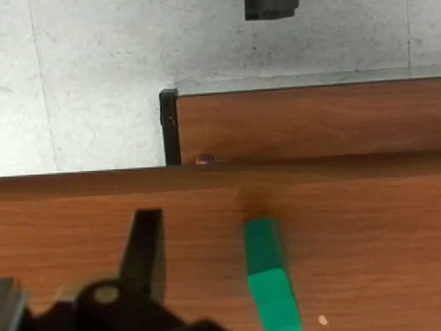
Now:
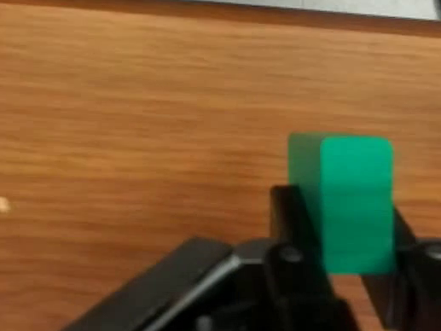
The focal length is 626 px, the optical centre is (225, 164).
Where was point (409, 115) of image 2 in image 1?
out of view
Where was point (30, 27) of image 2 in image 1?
[330, 201]
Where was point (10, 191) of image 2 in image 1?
[324, 313]
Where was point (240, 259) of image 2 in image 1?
on the gripper
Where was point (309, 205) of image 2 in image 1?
on the gripper
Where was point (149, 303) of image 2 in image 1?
on the gripper
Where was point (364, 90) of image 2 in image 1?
out of view
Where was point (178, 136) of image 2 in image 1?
out of view
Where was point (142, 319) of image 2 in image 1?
on the gripper
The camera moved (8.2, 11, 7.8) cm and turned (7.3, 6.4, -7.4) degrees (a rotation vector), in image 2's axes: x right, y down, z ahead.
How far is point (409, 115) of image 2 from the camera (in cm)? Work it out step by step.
Match in image 1: out of view, so can't triangulate
Estimated depth ≈ 24.3 cm
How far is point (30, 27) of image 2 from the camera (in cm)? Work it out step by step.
Match in image 1: (330, 201)
Lens distortion: small
Corrected for the turn = (330, 201) rotated by (-7.3, -6.4, 7.4) degrees = (250, 290)
Disparity in y = 290 - 27 = 263 px
Pixels from centre = 290 - 164 = 126 px
Depth = (focal length * move down - pixels from centre * move ahead) / disparity = (626 * 11 - 126 * 7.8) / 263 = (6886 - 982.8) / 263 = 5903.2 / 263 = 22.4 cm
